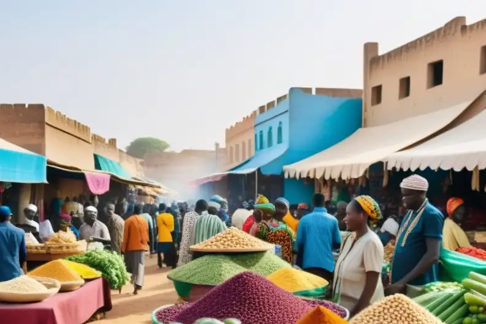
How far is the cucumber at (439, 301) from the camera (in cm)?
357.2
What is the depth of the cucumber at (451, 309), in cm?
344.7
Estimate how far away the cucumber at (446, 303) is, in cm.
351.8
